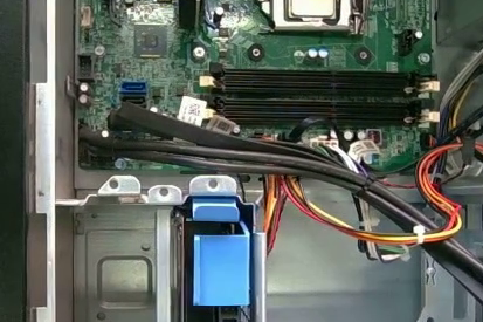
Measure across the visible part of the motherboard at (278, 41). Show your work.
True size ≈ 24.5 cm
Endpoints: (76, 41), (430, 41)
Size in the image = 430 - 76 = 354 px
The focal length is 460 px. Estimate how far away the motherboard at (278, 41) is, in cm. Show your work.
Distance from the camera = focal length × true size / size in the image = 460 × 24.5 / 354 = 31.8 cm
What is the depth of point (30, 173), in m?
0.15
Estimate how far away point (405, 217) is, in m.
0.25
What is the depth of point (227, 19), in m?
0.31
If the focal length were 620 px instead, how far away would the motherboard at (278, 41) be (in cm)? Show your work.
Distance from the camera = focal length × true size / size in the image = 620 × 24.5 / 354 = 42.9 cm
